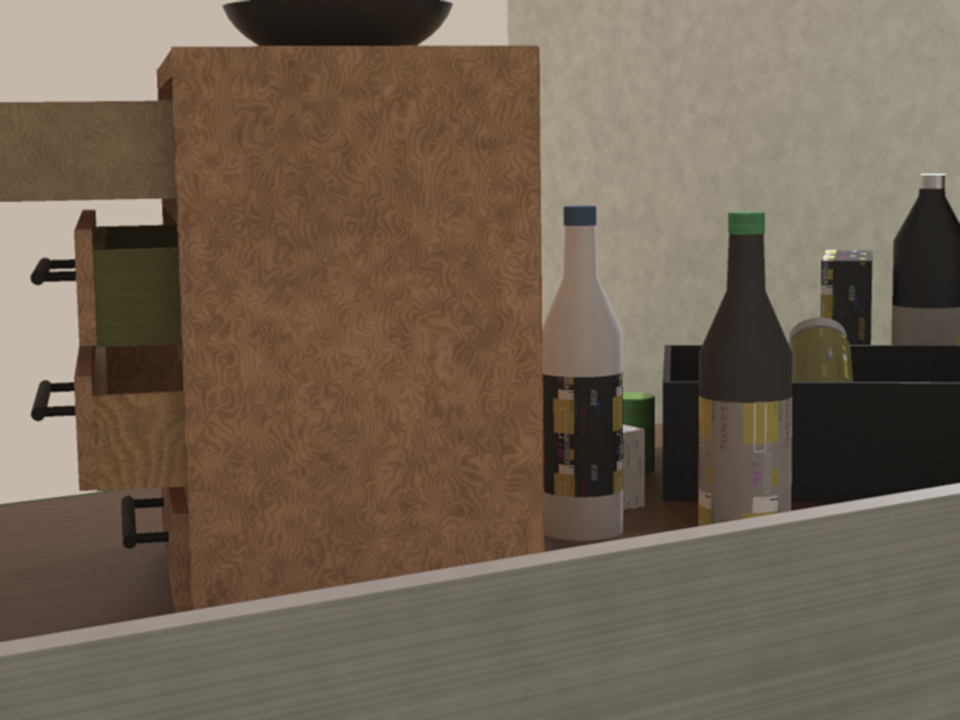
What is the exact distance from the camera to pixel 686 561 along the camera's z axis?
0.90m

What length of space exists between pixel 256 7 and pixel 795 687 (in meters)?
0.65

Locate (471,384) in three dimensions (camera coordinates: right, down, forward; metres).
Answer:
(-0.006, 0.018, 1.219)

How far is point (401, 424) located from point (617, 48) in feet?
18.68

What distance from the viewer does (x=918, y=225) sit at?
2.01 metres

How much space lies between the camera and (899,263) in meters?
2.03

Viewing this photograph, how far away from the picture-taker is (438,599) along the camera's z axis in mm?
819

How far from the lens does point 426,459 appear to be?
1.22m

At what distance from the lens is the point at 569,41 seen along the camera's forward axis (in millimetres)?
6932

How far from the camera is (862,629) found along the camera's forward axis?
3.179ft

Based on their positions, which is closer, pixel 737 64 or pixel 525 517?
pixel 525 517

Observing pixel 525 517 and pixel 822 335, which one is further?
pixel 822 335

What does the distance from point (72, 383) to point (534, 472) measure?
1.388 feet

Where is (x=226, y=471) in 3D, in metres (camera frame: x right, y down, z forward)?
(-0.178, 0.078, 1.189)

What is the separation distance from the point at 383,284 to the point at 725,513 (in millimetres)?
372

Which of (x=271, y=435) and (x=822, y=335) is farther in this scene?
(x=822, y=335)

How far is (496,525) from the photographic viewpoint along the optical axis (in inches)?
48.67
